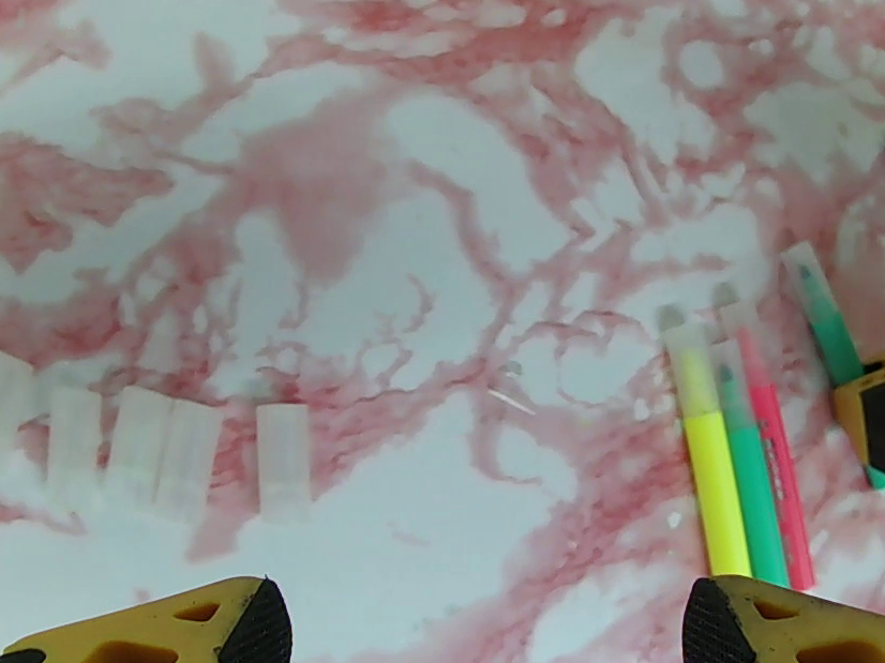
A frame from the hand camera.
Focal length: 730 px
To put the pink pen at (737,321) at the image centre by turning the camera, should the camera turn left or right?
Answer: right
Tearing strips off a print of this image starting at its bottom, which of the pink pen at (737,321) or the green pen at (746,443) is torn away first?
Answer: the green pen
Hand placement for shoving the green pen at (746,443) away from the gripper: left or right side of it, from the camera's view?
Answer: left
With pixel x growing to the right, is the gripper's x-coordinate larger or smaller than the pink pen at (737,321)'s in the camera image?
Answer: smaller
